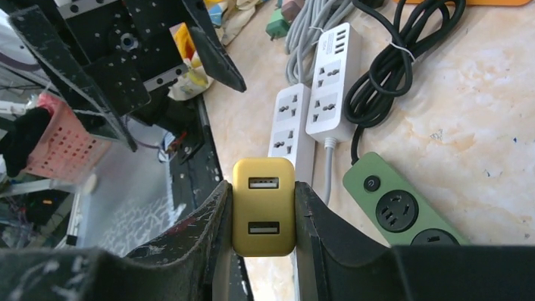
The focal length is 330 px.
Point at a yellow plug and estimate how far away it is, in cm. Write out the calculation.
Position in the image: (262, 174)
Edges: (262, 158), (264, 256)
Size in the image = sqrt((264 - 262)^2 + (256 - 158)^2) = 98 px
True size ≈ 3.9 cm
Depth = focal length * true size / size in the image = 330 * 3.9 / 98 = 13.1 cm
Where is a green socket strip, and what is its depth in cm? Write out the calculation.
Position in the image: (410, 224)
Edges: (382, 233), (420, 194)
Size in the image = sqrt((420 - 382)^2 + (233 - 194)^2) = 54 px
True size ≈ 4.5 cm
Depth = focal length * true size / size in the image = 330 * 4.5 / 54 = 27.5 cm
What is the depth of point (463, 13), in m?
0.345
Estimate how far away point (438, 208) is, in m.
0.280
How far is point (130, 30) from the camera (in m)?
0.281
